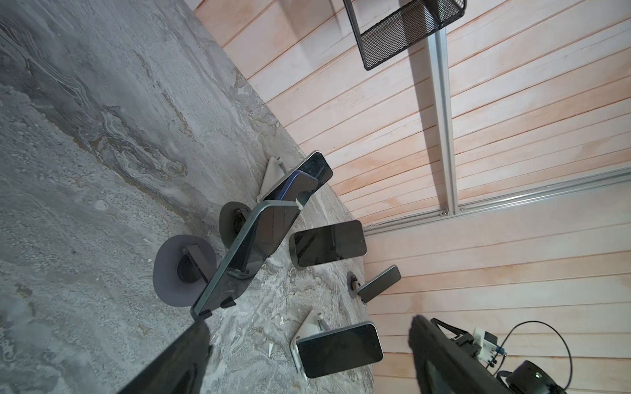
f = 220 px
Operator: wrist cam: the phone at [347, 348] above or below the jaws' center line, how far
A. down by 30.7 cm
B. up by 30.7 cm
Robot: A
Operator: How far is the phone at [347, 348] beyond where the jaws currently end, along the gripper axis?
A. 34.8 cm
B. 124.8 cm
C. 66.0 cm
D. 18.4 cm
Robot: D
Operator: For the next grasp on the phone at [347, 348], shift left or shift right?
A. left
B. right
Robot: B
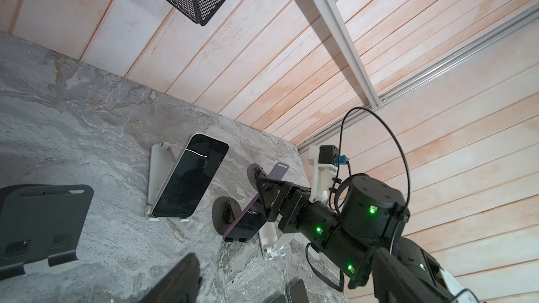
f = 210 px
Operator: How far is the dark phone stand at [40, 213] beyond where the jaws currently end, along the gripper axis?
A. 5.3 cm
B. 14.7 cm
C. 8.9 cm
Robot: C
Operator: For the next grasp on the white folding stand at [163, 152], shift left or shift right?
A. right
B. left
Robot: B
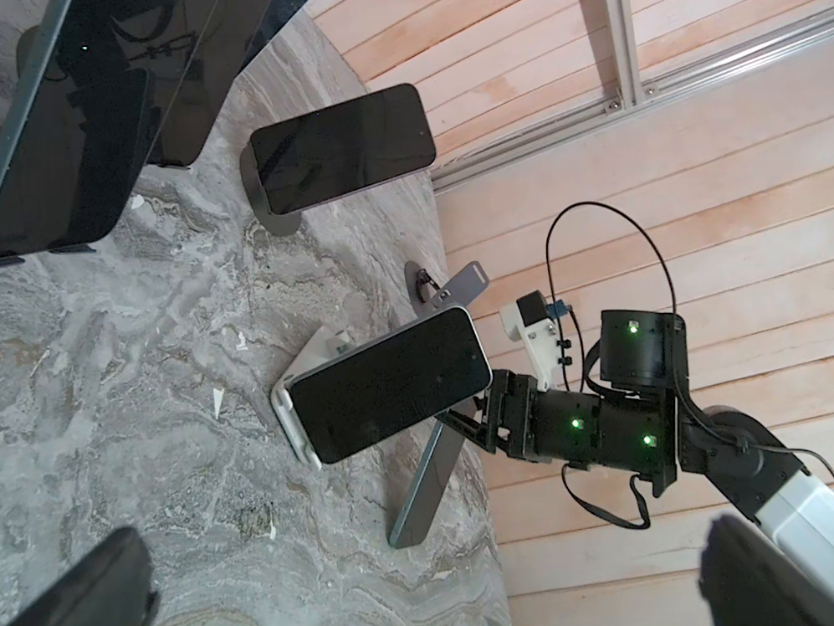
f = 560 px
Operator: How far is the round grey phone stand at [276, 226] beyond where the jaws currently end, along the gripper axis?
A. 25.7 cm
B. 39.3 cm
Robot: B
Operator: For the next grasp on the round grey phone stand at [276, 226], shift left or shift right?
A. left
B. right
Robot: A
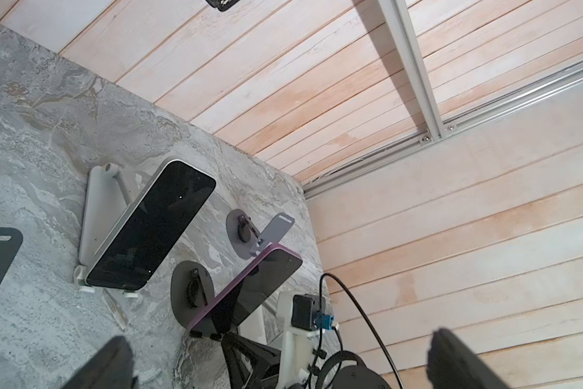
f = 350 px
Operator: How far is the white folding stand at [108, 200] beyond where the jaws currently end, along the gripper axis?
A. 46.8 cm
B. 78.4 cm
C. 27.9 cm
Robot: C
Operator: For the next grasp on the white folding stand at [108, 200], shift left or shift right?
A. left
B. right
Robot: A
